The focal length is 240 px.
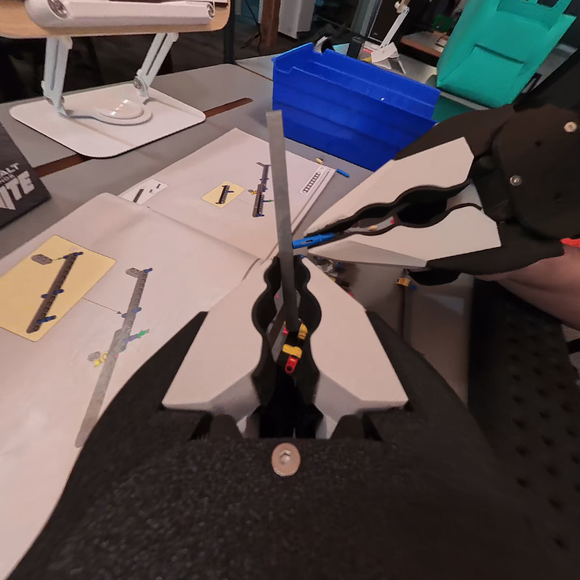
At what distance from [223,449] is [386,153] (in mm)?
486

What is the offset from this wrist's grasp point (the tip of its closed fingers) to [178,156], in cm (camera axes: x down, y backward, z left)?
(-17.9, -19.9, 16.2)

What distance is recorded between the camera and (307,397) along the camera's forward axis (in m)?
0.189

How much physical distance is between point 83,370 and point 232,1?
80.5 centimetres

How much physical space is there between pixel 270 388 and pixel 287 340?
137mm

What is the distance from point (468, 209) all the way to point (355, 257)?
0.214 feet

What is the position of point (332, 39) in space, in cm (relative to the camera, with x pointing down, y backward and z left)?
(-66.2, -64.2, -11.2)

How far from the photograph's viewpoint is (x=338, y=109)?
1.279 ft

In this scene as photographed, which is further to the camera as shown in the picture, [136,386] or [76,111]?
[76,111]

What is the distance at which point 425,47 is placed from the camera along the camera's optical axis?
1941 millimetres

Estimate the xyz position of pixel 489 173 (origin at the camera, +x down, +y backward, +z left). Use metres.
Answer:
(-0.066, -0.137, -0.112)

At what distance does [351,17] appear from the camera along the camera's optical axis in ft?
15.728

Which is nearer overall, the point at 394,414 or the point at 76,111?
the point at 394,414

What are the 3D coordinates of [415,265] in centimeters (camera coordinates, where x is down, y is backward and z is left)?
(-1.3, -13.3, -6.9)

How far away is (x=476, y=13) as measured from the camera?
2.725 ft

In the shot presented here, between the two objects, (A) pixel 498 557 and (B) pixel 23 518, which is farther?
(B) pixel 23 518

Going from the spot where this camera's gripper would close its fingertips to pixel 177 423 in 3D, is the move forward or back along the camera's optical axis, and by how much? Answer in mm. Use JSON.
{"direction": "back", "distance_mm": 93}

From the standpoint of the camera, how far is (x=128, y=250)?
0.754ft

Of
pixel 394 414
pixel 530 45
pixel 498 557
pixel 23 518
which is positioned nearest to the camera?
pixel 498 557

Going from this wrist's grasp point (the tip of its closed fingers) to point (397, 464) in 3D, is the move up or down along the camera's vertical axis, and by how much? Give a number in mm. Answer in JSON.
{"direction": "down", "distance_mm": 49}

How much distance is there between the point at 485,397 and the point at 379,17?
6846 millimetres

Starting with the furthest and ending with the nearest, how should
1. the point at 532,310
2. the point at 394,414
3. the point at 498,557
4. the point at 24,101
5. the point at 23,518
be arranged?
the point at 24,101, the point at 532,310, the point at 23,518, the point at 394,414, the point at 498,557

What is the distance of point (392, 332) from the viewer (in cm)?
8.7

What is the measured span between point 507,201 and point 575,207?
3.1 cm

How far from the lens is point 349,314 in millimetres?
95

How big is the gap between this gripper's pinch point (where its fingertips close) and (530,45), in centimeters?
133.3

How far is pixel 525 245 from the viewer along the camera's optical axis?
12.9 centimetres
